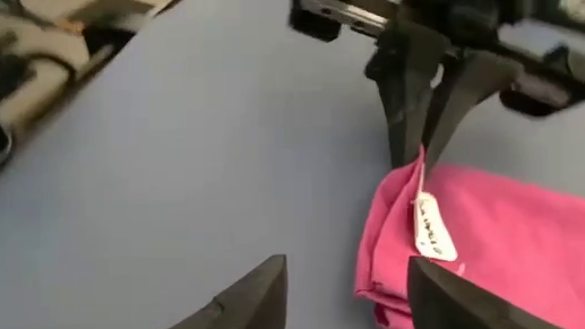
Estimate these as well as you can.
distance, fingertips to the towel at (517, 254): 5 inches.
